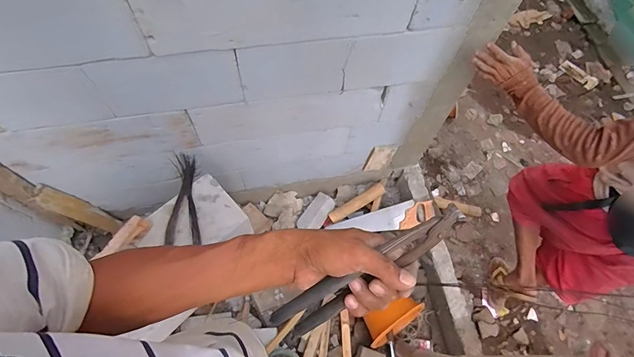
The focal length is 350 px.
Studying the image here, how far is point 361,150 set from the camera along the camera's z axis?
1390mm

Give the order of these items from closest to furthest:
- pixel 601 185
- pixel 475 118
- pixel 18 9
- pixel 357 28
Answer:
1. pixel 18 9
2. pixel 357 28
3. pixel 601 185
4. pixel 475 118

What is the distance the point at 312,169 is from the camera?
1.474 metres

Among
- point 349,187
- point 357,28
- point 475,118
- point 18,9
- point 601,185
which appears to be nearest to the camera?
point 18,9

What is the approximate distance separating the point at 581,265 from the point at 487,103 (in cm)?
123.4

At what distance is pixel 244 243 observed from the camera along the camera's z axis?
0.376 meters

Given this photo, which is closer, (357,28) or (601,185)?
(357,28)

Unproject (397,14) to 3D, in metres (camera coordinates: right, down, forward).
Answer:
(0.187, -0.380, 0.823)

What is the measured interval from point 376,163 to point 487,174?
0.860 metres

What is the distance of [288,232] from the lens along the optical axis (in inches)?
14.58

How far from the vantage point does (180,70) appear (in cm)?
84.8

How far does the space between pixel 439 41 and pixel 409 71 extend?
0.119 metres

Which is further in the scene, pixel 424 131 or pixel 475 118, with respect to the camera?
pixel 475 118

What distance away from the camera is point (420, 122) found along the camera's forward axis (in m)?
1.258

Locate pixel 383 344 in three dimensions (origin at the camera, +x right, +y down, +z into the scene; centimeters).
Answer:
(26.1, 65.0, 138.0)

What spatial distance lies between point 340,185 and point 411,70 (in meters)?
0.728

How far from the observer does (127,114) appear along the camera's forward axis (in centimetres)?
94.8

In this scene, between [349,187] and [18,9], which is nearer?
[18,9]

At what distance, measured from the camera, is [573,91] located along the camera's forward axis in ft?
7.394

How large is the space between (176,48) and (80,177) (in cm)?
67.7

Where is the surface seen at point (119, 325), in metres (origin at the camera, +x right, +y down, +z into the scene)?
(-0.200, 0.149, 0.359)

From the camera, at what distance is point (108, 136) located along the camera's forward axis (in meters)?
1.015

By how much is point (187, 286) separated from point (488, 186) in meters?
1.926
